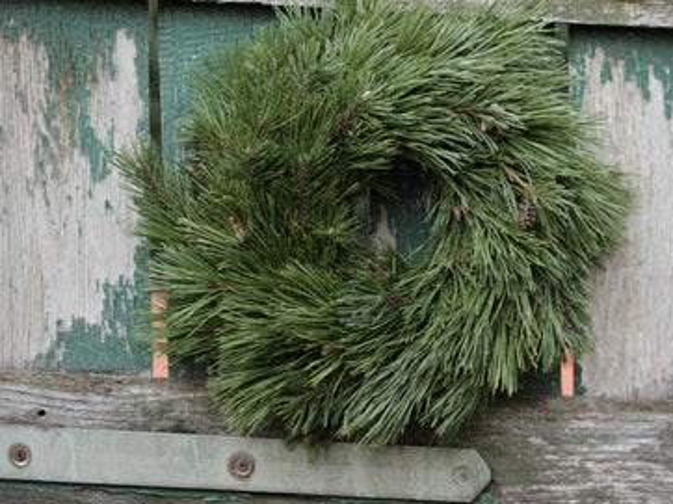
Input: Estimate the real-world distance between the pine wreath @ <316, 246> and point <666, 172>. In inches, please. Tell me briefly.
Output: 10.7 in or so.
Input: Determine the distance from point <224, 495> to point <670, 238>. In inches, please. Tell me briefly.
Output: It's about 14.8 in.
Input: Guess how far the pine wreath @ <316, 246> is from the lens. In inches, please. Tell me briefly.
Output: It's roughly 36.8 in from the lens.
